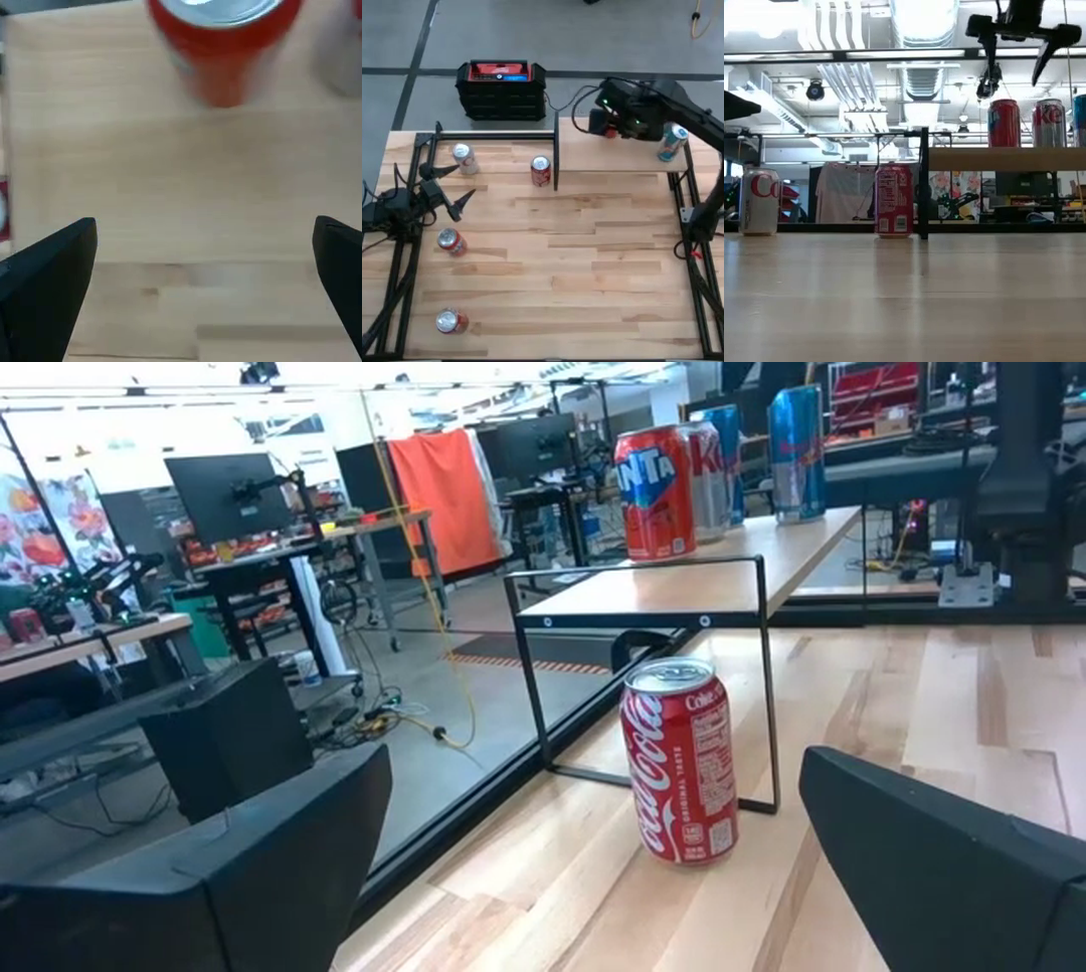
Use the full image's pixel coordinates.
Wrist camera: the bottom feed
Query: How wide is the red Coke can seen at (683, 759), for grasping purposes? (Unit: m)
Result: Best guess: 0.063 m.
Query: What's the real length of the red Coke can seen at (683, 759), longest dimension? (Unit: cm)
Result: Somewhere around 13.0 cm.
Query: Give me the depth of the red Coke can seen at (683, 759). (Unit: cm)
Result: It's roughly 31.5 cm from the lens.
